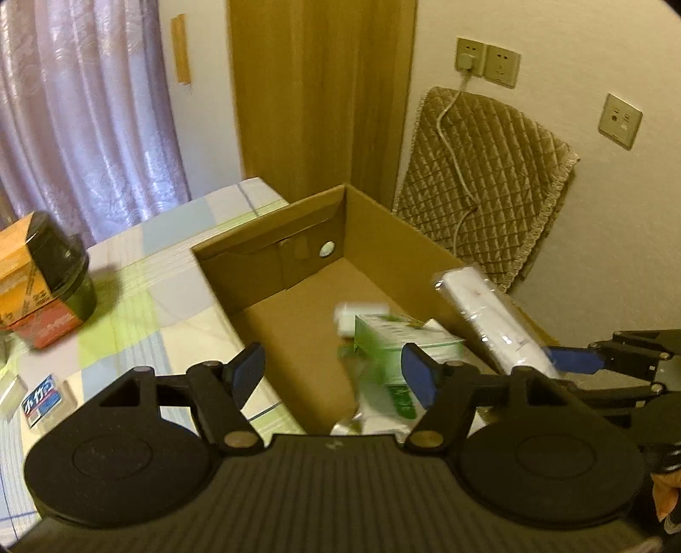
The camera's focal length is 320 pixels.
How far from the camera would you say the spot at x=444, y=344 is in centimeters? 27.4 cm
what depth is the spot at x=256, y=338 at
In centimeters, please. 38.1 cm
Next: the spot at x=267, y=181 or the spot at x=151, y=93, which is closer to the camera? The spot at x=267, y=181
